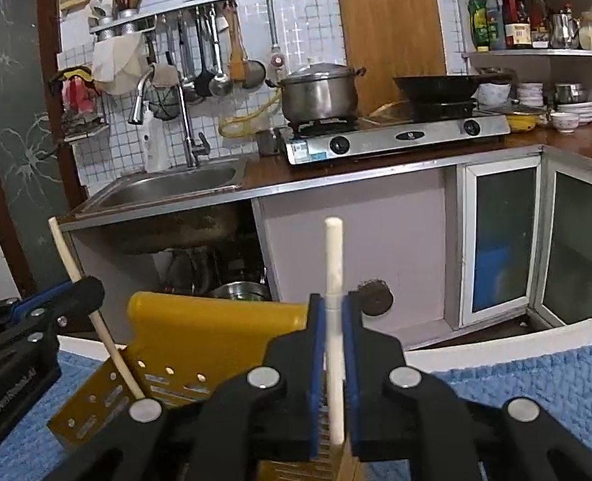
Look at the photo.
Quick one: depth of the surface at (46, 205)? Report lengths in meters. 1.534
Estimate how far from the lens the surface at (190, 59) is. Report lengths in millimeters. 1289
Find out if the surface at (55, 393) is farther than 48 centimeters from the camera no
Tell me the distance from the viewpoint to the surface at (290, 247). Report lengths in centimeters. 109.3
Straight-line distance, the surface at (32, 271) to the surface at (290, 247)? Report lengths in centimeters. 149.2
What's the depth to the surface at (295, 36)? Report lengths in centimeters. 134.4
